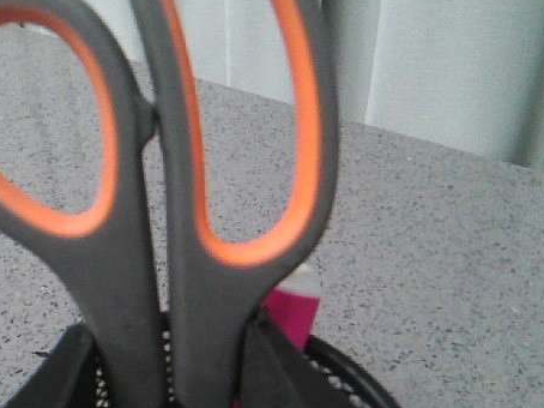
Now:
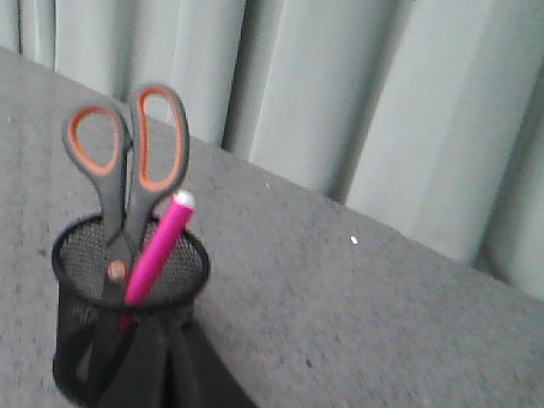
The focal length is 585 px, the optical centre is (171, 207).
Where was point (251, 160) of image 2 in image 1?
[369, 121]
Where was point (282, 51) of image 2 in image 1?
out of view
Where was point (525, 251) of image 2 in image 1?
out of view
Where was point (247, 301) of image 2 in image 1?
[442, 404]
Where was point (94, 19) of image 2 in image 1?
out of view
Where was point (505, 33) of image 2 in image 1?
out of view
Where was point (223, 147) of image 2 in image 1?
hidden
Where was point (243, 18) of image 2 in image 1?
out of view
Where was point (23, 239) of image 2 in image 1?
[11, 319]
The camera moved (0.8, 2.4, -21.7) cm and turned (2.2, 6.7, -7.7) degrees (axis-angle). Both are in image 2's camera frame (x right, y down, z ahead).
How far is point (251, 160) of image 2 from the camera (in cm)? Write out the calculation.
In image 1: (369, 121)
Lens distortion: small
Without the rotation = (369, 121) rotated by (-2.2, -6.7, 7.7) degrees = (303, 168)
Parallax in x = 303 − 251 = 52 px
Pixels from centre = 303 − 171 = 132 px
Depth = (focal length × move right − pixels from centre × move ahead) ÷ parallax = (585 × 0.8 − 132 × (-21.7)) ÷ 52 = (468 − (-2864.4)) ÷ 52 = 3332.4 ÷ 52 = 64.1 cm
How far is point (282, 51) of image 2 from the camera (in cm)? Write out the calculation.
In image 1: out of view, so can't triangulate
Depth ≈ 56.1 cm
